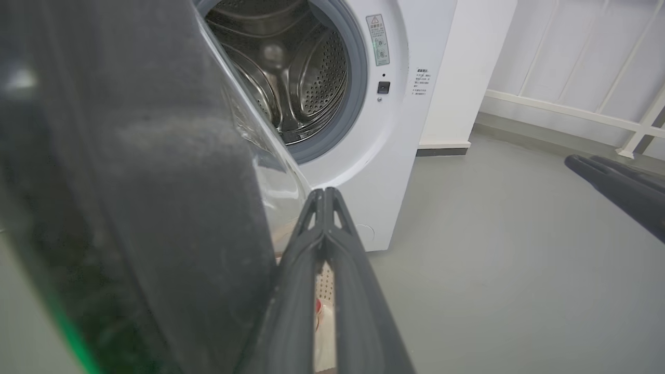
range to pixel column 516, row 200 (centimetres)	101.2
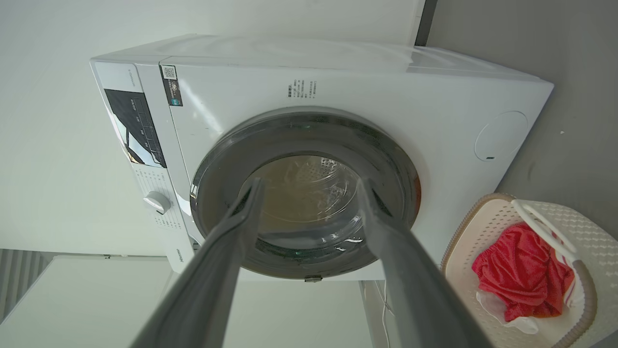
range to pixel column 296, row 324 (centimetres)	129.9
